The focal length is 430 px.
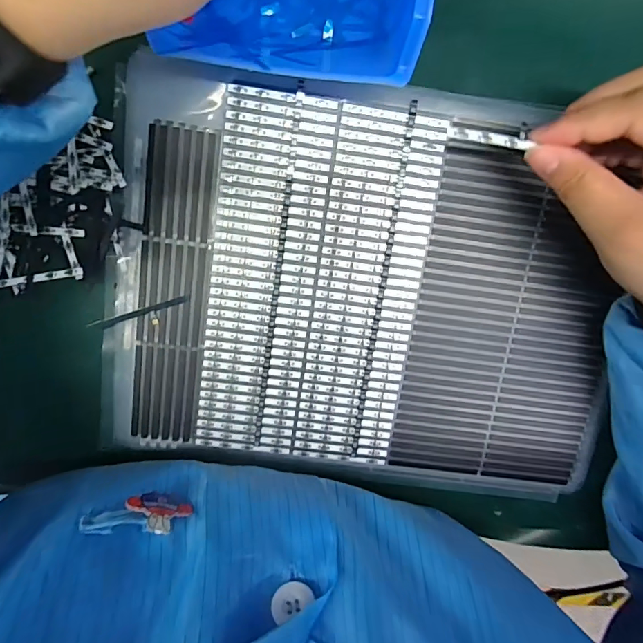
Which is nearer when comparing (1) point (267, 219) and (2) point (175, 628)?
(2) point (175, 628)

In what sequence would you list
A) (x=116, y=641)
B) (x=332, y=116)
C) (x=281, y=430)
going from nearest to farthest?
(x=116, y=641) < (x=332, y=116) < (x=281, y=430)

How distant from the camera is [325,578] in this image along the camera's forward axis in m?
0.205

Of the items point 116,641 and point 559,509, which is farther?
point 559,509

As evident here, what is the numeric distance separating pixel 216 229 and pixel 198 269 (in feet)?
0.085

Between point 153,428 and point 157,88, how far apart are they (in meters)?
0.198

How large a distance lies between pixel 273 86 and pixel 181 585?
248mm

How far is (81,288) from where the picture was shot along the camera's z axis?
0.255 m

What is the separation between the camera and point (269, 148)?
0.791 ft

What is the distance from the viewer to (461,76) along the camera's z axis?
0.814 feet

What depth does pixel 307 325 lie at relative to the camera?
0.262 metres

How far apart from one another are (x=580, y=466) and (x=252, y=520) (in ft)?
0.726

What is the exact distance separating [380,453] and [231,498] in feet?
0.335

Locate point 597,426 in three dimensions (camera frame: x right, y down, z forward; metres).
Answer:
(0.180, 0.069, 0.283)

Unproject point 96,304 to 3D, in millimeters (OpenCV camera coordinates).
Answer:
(-135, -10, 259)

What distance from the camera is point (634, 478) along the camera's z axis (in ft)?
0.855

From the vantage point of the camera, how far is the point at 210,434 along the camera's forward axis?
10.78 inches

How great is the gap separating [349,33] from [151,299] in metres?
0.184

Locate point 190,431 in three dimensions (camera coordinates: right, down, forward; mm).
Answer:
(-83, 69, 274)

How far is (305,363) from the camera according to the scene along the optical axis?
0.267m

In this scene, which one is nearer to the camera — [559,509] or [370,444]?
[370,444]

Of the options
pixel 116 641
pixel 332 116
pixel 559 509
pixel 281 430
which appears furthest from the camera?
pixel 559 509

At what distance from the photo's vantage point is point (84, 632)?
0.161 meters
